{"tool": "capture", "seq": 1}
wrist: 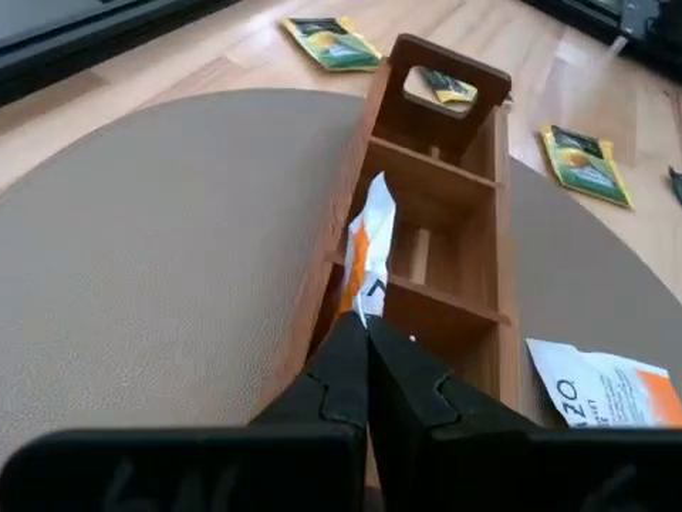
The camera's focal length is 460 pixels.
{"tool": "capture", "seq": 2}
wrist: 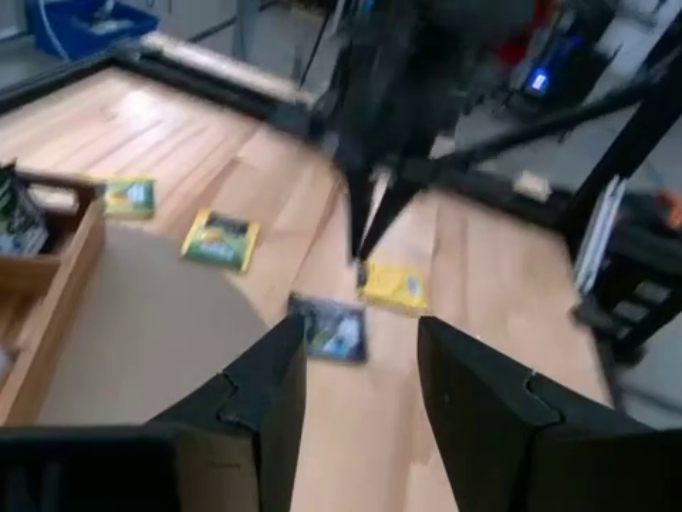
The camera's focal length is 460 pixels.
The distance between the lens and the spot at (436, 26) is 264 mm.
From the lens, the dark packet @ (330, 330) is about 418 mm away.
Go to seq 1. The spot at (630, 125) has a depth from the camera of 434 mm.
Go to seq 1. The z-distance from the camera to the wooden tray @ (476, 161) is 261 mm.
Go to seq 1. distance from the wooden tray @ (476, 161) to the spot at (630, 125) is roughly 266 mm
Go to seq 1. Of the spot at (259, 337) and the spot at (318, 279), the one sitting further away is the spot at (259, 337).
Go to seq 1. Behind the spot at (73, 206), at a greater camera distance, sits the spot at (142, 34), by 89 mm.
